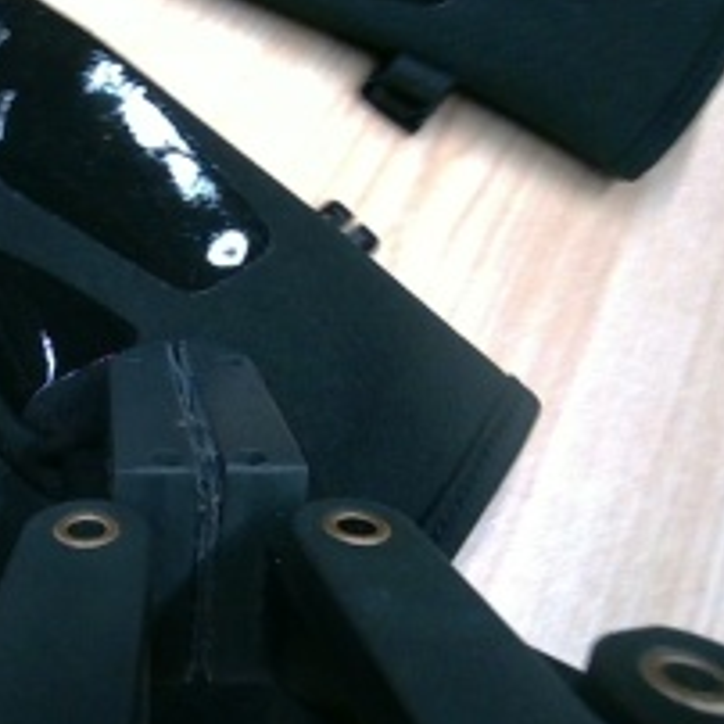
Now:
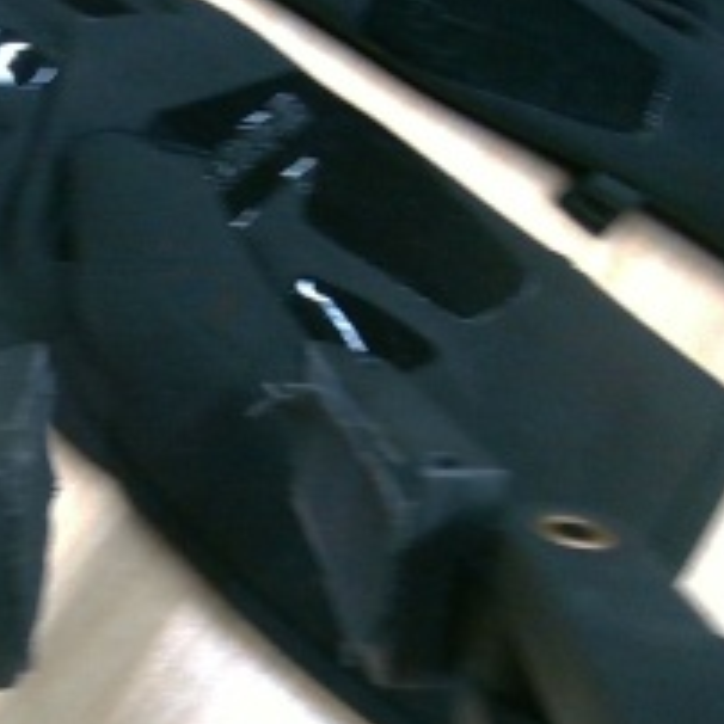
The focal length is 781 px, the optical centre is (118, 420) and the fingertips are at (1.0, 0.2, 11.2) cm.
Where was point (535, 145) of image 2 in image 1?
[329, 27]
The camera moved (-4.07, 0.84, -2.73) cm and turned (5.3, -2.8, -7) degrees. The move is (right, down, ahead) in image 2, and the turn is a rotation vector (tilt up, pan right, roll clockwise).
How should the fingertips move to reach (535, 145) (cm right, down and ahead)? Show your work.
In image 1: (329, 27)
Lens distortion: small
With the camera's turn undone = (329, 27) rotated by (-5.3, 2.8, 7) degrees = (402, 138)
Shift in x = 402 - 535 = -133 px
Pixels from centre = 402 - 118 = 284 px
Depth = (focal length * move right - pixels from centre * move ahead) / shift = (781 * (-4.07) - 284 * (-2.73)) / (-133) = (-3178.67 - (-775.32)) / (-133) = -2403.35 / (-133) = 18.1 cm
Right of the camera = (x - centre x) * depth / focal length = (535 - 118) * 18.1 / 781 = 9.7 cm
Down from the camera = (y - centre y) * depth / focal length = (145 - 420) * 18.1 / 781 = -6.4 cm
From the fingertips = (right, down, depth) - fingertips = (9.7, -6.4, 18.1) - (1.0, 0.2, 11.2) = (8.7, -6.6, 6.9) cm
If I closed now, would that point be between the fingertips? no
